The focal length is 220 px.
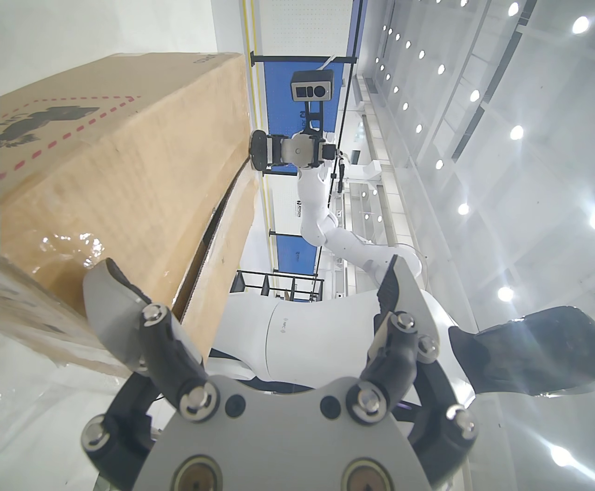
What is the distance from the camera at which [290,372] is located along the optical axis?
53.5 cm

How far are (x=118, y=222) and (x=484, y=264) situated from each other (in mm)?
5063

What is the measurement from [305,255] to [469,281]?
303.7cm

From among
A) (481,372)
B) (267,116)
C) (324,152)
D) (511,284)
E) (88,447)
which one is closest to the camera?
(88,447)

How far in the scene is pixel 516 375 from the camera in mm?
405

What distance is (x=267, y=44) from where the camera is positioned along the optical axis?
223.7 cm

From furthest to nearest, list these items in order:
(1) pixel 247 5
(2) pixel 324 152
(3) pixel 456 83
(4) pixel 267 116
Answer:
(3) pixel 456 83 → (4) pixel 267 116 → (1) pixel 247 5 → (2) pixel 324 152

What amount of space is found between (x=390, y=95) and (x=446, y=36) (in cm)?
176.5

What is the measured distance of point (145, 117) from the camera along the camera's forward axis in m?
0.116

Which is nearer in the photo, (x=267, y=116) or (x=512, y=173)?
(x=267, y=116)

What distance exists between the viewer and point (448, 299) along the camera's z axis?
4202 mm

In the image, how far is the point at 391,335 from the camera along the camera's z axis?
7.5 cm

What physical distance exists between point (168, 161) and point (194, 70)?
0.110 metres

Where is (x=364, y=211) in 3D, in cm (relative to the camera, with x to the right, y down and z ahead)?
(218.1, -102.7, 606.9)

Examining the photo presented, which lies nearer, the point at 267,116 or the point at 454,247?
the point at 267,116

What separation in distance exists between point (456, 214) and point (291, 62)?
13.471ft

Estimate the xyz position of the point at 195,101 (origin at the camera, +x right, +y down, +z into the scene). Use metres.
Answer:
(-0.069, -0.115, 0.168)

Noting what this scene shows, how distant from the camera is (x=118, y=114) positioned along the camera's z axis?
0.109m

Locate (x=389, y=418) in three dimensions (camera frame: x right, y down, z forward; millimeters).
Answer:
(25, 41, 52)

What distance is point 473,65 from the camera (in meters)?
3.860

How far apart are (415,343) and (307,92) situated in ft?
1.265

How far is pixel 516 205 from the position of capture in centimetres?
324.7

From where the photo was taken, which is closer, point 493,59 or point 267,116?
point 267,116
